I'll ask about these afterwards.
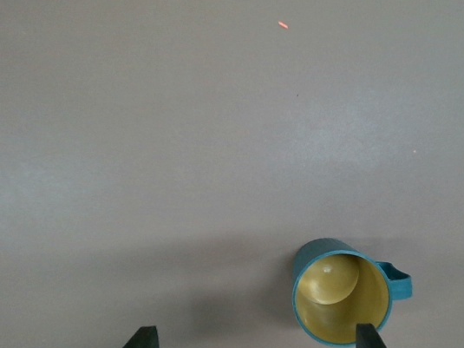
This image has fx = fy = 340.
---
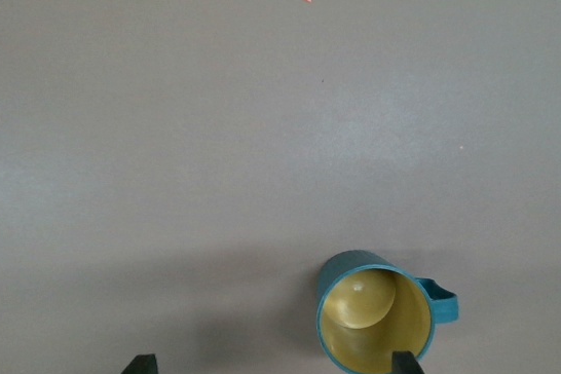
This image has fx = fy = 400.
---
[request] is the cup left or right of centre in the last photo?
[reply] right
